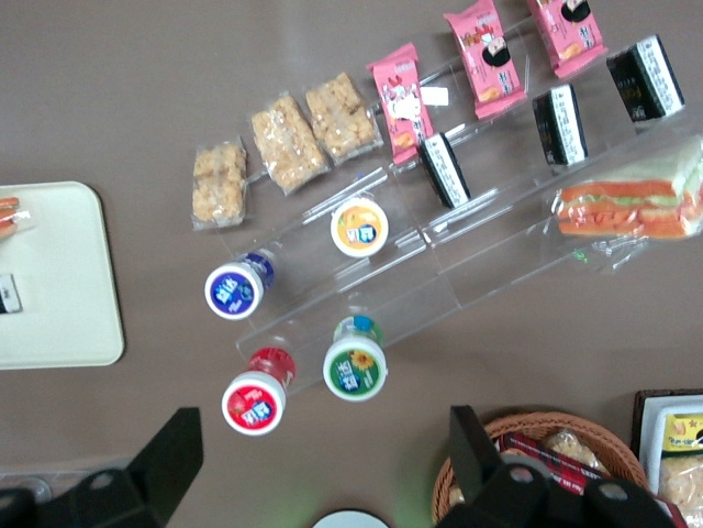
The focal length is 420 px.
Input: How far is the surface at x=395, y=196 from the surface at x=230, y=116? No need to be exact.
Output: 24 cm
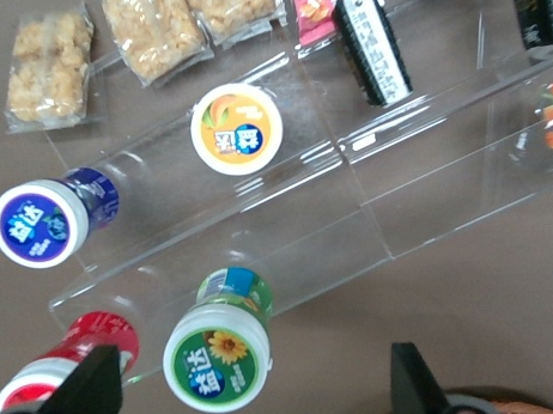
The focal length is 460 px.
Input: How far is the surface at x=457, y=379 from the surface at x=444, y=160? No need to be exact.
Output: 24 cm
